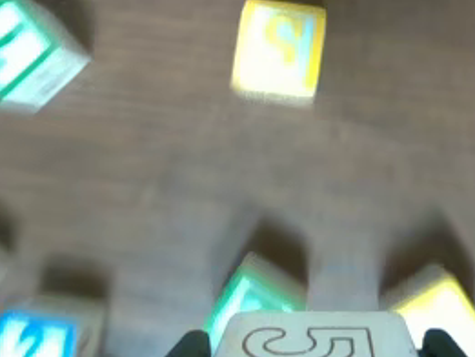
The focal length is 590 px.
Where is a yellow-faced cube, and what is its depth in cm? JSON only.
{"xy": [284, 28], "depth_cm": 21.3}
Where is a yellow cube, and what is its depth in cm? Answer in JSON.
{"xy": [430, 301], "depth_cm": 21.1}
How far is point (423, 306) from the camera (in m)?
0.211
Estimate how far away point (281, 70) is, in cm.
21.3
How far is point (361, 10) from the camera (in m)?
0.242
